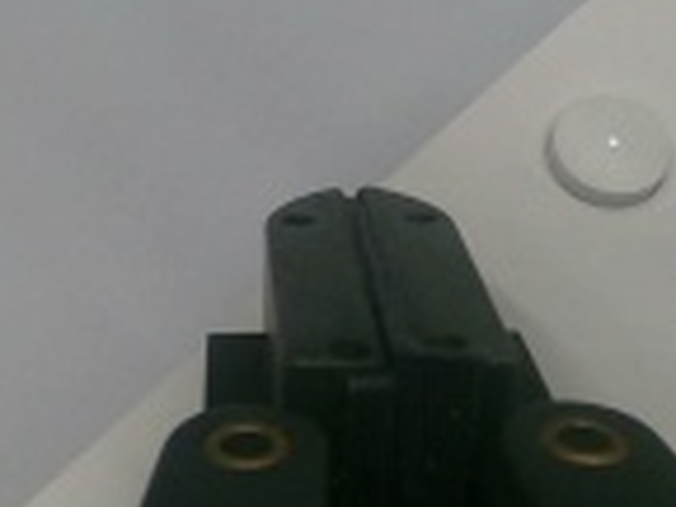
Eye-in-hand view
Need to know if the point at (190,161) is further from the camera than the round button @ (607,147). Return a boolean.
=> True
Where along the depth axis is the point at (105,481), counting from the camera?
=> 0.089 m.
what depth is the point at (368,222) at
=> 0.098 m.
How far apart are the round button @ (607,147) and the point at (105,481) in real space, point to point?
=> 0.072 m.
